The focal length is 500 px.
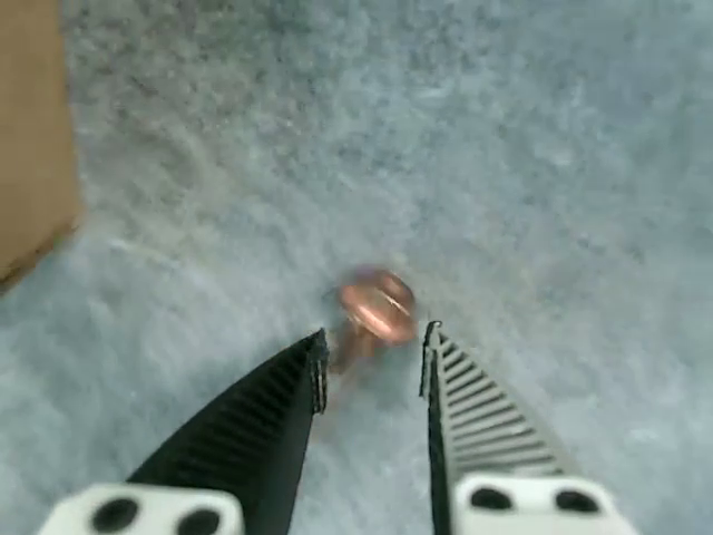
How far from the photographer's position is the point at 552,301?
0.14m

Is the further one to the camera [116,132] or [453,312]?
[453,312]

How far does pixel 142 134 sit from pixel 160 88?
11mm

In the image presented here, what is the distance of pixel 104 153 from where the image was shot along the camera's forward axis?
113 mm

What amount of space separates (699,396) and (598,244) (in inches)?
2.73

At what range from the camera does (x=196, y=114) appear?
11.1cm

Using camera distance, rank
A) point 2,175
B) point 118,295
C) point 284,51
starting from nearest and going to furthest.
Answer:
point 2,175 → point 284,51 → point 118,295

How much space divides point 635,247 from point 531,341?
3.7 cm

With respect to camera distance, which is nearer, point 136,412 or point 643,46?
point 643,46

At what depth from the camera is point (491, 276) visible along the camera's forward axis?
5.29 inches

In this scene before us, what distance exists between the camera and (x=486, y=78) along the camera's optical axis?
11.3cm

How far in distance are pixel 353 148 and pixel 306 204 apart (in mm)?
17

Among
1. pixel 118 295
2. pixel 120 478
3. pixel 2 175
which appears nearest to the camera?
pixel 2 175

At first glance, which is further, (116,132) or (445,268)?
(445,268)

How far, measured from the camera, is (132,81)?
0.353 feet

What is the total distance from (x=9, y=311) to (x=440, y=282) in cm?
11.0

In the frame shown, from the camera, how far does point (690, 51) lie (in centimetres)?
11.4

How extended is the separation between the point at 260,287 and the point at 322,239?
0.02 meters

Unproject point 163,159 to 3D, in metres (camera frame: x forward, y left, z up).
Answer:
(0.115, 0.044, 0.024)

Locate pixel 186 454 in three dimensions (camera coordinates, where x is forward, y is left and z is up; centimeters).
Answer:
(8.7, 2.9, -3.2)

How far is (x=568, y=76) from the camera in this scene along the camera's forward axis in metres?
0.11

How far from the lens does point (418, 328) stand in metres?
0.14

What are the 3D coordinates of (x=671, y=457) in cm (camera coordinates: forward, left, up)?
(16.9, -10.6, -6.4)
